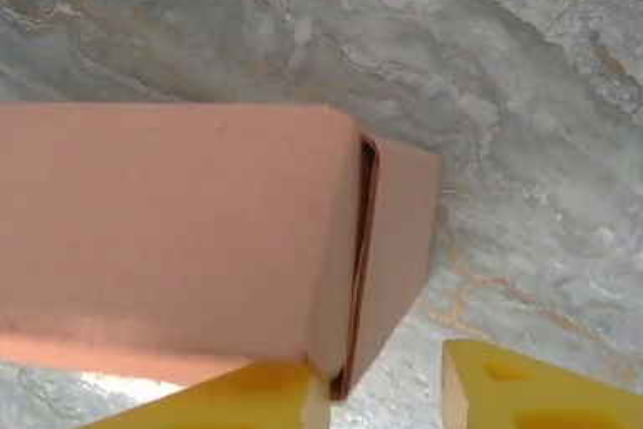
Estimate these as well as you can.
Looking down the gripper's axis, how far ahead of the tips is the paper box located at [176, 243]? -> About 12 millimetres.
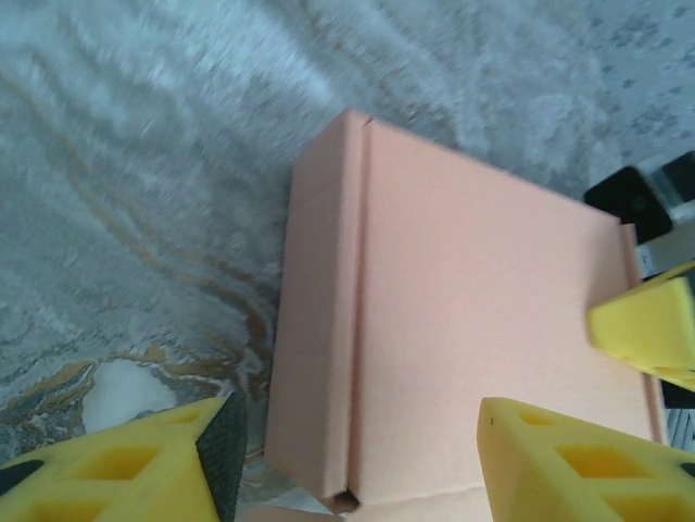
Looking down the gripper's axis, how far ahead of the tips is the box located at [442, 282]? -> About 47 millimetres.
